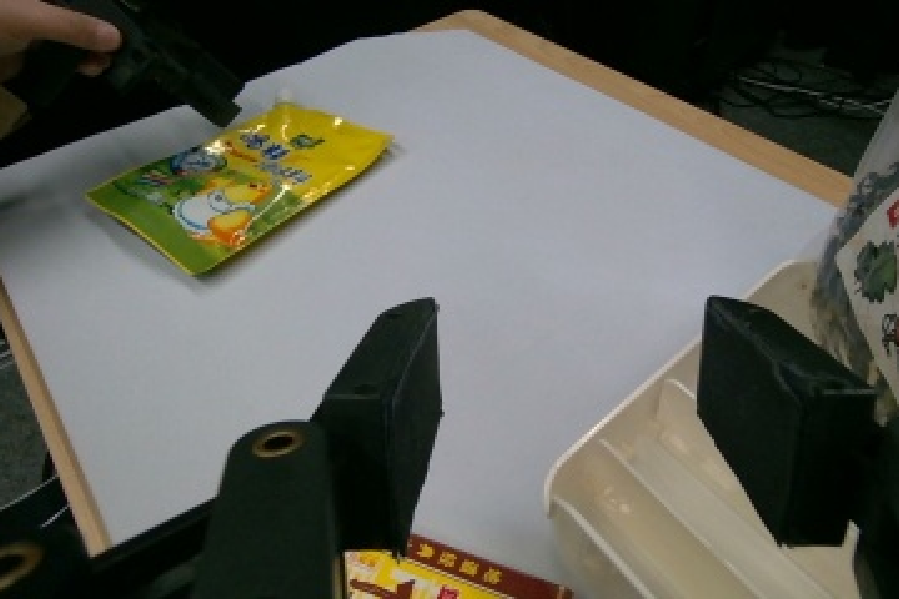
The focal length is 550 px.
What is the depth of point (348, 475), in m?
0.07
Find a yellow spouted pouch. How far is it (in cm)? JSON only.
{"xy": [203, 200], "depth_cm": 41.2}
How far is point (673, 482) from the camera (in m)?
0.28
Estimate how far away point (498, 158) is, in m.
0.48
